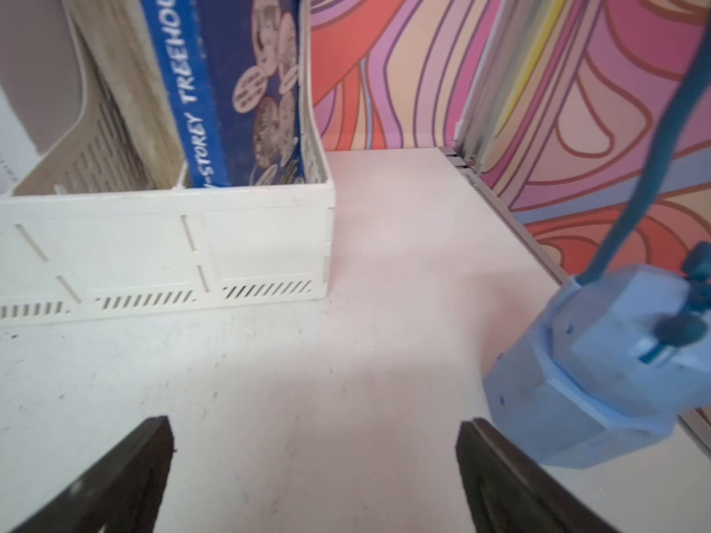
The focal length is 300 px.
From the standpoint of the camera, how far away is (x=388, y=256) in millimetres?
268

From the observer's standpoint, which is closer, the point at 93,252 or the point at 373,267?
the point at 93,252

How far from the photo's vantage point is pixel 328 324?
21.3cm

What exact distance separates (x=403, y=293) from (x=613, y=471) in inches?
5.76

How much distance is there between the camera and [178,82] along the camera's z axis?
0.118 m

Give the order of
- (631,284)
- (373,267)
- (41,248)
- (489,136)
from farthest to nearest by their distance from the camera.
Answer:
1. (489,136)
2. (373,267)
3. (41,248)
4. (631,284)

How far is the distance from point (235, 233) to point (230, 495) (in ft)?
0.418

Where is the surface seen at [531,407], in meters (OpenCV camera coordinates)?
(0.082, 0.062, 0.152)

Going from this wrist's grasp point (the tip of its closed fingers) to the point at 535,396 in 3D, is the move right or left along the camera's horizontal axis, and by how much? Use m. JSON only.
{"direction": "right", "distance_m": 0.093}

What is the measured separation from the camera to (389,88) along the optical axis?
0.388 metres

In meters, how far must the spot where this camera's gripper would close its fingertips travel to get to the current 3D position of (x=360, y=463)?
0.081

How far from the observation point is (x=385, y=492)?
15.3 cm

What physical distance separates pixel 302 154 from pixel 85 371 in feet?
0.676

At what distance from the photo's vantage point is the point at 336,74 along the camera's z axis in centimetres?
35.9

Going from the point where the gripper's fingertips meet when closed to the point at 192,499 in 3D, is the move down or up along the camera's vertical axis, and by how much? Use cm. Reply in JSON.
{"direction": "down", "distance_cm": 5.4}

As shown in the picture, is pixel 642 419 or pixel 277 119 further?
pixel 277 119

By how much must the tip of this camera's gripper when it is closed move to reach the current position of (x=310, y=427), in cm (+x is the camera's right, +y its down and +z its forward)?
(-1.5, 3.4, 7.2)

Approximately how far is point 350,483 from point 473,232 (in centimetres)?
23.6

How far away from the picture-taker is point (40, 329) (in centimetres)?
17.6

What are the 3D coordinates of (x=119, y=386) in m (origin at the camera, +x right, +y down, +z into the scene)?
(-0.140, 0.067, 0.162)

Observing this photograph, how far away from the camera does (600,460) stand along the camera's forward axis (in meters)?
0.160

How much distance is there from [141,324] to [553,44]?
1.531 feet

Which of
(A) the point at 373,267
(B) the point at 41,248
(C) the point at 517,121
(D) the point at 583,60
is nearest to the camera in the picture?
(B) the point at 41,248

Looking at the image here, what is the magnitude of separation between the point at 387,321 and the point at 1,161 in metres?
0.253

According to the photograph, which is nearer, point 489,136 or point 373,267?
point 373,267

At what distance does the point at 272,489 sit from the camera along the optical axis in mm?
144

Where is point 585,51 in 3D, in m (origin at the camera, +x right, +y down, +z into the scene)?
(0.217, -0.192, 0.314)
